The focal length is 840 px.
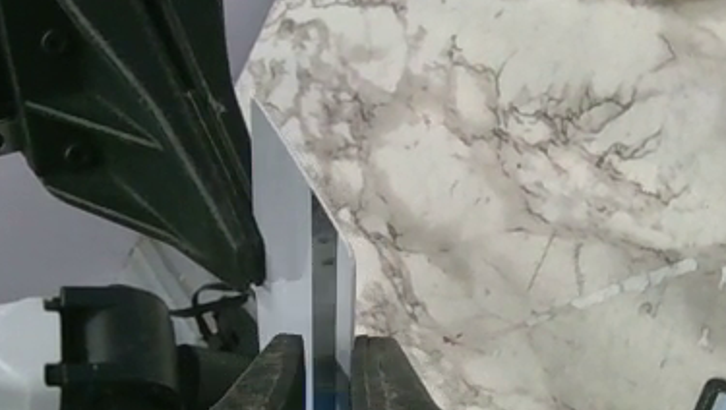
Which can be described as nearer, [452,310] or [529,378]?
[529,378]

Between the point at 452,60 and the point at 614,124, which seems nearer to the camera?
the point at 614,124

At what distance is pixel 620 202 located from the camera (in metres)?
0.384

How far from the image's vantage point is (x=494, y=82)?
1.552 ft

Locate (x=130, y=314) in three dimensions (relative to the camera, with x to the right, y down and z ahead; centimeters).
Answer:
(-13.4, 6.3, 48.3)

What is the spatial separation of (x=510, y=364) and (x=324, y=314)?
278mm

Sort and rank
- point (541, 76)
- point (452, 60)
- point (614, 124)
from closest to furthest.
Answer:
point (614, 124), point (541, 76), point (452, 60)

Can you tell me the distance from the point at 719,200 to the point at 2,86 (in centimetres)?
27.3

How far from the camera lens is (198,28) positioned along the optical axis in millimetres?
193

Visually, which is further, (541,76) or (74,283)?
(74,283)

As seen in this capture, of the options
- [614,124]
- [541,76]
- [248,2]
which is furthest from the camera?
[248,2]

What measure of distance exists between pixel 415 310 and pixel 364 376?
0.357 m

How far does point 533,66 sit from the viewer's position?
453 mm

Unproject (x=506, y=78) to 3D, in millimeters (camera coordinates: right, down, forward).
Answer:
(79, -69, 466)

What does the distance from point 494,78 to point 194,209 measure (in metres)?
0.318

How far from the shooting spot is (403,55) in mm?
547

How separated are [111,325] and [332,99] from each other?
0.740ft

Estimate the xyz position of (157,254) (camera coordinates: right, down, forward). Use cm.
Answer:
(-18.3, 4.5, 75.1)

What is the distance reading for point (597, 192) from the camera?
39.6 centimetres

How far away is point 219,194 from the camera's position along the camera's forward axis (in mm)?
179

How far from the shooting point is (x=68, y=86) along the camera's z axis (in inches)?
8.27

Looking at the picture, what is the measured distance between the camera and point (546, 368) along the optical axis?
388 mm

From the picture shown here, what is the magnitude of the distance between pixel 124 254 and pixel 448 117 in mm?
415
